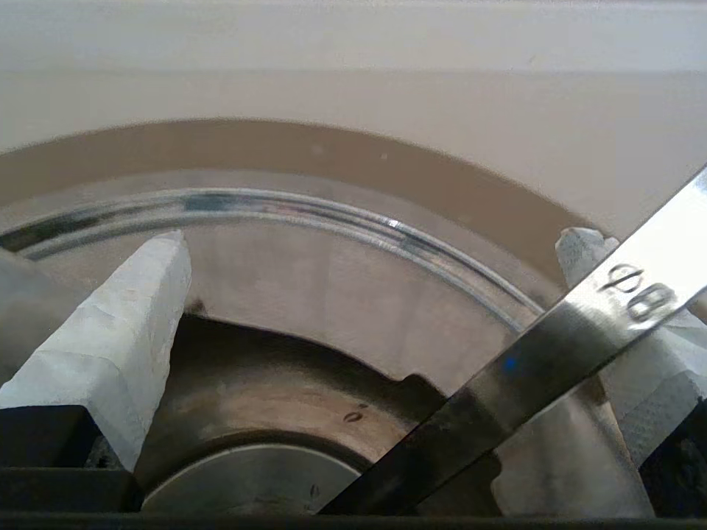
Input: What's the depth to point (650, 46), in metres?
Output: approx. 0.225 metres
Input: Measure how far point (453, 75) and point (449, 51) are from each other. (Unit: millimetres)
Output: approx. 11 millimetres
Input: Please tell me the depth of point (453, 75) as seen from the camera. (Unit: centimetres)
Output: approx. 22.7 centimetres
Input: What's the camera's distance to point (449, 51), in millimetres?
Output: approx. 222 millimetres
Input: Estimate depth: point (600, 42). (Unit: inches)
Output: approx. 8.8 inches
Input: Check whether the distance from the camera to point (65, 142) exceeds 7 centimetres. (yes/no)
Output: yes
